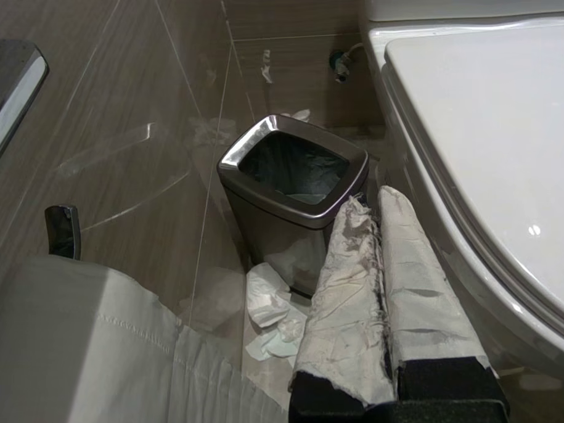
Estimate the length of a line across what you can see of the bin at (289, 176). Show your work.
True span ≈ 27.5 cm
Opposite edges: (251, 257), (314, 126)
Apparent span = √((314 - 251)² + (257 - 126)²) = 145 px
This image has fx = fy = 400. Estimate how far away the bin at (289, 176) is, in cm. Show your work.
Depth = focal length × true span / apparent span = 400 × 27.5 / 145 = 75.9 cm
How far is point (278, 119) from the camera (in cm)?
68.8
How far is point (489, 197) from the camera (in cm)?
39.4
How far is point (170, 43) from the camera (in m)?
0.491
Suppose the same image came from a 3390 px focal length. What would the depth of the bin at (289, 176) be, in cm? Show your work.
Depth = focal length × true span / apparent span = 3390 × 27.5 / 145 = 642.9 cm
